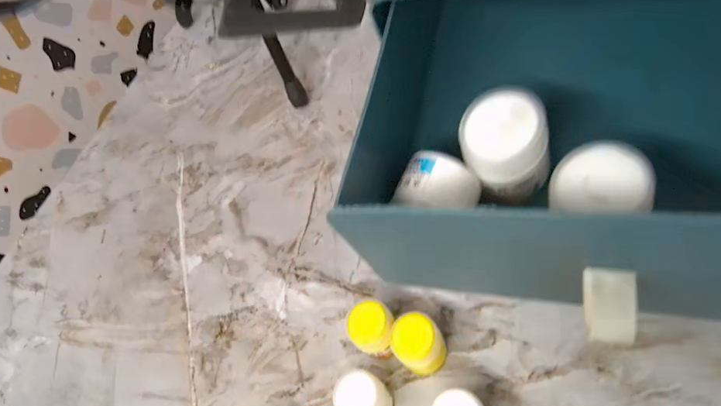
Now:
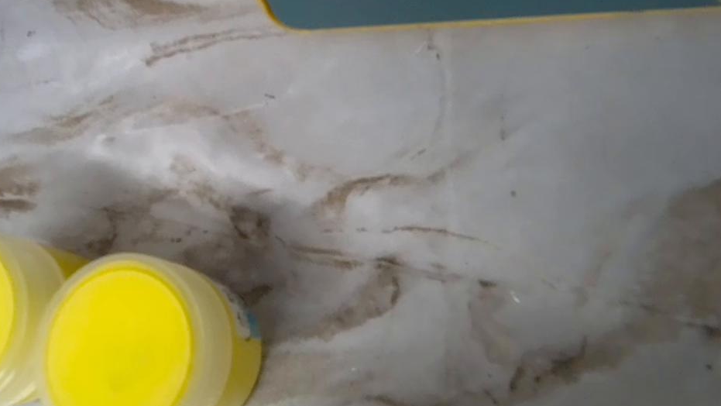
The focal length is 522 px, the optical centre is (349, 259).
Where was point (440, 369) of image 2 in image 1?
[505, 368]
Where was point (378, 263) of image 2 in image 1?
[489, 331]
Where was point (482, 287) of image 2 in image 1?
[524, 344]
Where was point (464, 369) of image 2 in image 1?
[514, 369]
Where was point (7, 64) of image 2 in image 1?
hidden
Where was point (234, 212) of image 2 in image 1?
[442, 307]
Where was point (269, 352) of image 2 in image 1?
[448, 354]
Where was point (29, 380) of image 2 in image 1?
[382, 343]
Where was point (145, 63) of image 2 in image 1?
hidden
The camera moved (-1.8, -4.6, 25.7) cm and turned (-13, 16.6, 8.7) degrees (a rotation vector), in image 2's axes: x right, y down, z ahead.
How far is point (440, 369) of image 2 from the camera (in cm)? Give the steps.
Same point in image 1: (505, 368)
Lens distortion: small
Corrected for the turn = (505, 368) rotated by (13, -16.6, -8.7) degrees = (353, 233)
Disparity in y = 233 - 369 = -136 px
Pixels from centre = 233 - 259 = -26 px
Depth = (focal length * move down - pixels from centre * move ahead) / disparity = (522 * (-4.6) - (-26) * 25.7) / (-136) = (-2401.2 - (-668.2)) / (-136) = -1733 / (-136) = 12.7 cm
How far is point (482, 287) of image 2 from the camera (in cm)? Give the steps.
Same point in image 1: (524, 344)
Lens distortion: small
Corrected for the turn = (524, 344) rotated by (13, -16.6, -8.7) degrees = (367, 208)
Disparity in x = 367 - 482 = -115 px
Pixels from centre = 367 - 349 = 18 px
Depth = (focal length * move right - pixels from centre * move ahead) / disparity = (522 * (-1.8) - 18 * 25.7) / (-115) = (-939.6 - 462.6) / (-115) = -1402.2 / (-115) = 12.2 cm
